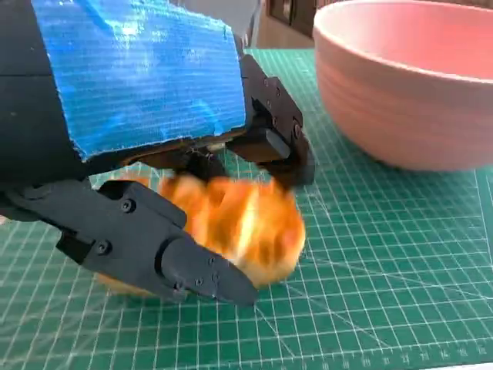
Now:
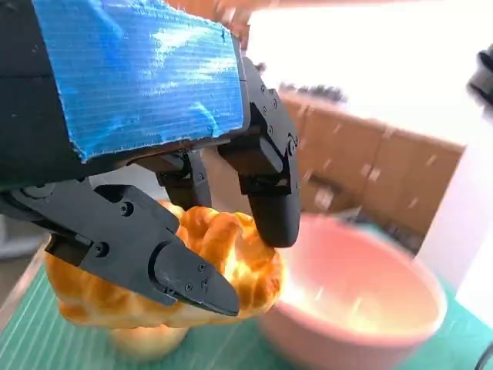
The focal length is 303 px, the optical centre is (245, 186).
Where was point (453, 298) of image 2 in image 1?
out of view
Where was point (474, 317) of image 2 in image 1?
out of view
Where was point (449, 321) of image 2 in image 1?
out of view
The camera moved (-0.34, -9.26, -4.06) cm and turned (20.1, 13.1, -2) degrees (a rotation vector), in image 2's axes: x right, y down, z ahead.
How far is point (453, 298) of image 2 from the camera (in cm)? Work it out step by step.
In image 1: out of view, so can't triangulate
Estimated depth ≈ 43.0 cm
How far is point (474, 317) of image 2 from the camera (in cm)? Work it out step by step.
In image 1: out of view, so can't triangulate
Estimated depth ≈ 39.9 cm
